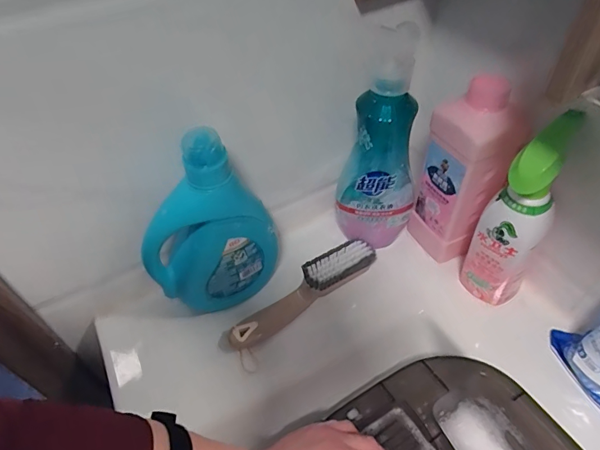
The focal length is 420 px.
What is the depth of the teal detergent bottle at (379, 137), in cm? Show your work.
Edges: (385, 26), (372, 246)
Physical size ≈ 26.4 cm
Size in the image = √((385 - 372)² + (246 - 26)²) = 220 px
Depth = focal length · physical size / size in the image = 420 · 26.4 / 220 = 50.4 cm
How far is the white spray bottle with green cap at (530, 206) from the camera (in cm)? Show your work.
Edges: (577, 109), (478, 298)
Physical size ≈ 22.8 cm
Size in the image = √((577 - 478)² + (298 - 109)²) = 213 px
Depth = focal length · physical size / size in the image = 420 · 22.8 / 213 = 45.0 cm
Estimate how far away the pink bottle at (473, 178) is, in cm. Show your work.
Edges: (504, 77), (419, 245)
Physical size ≈ 22.2 cm
Size in the image = √((504 - 419)² + (245 - 77)²) = 188 px
Depth = focal length · physical size / size in the image = 420 · 22.2 / 188 = 49.6 cm
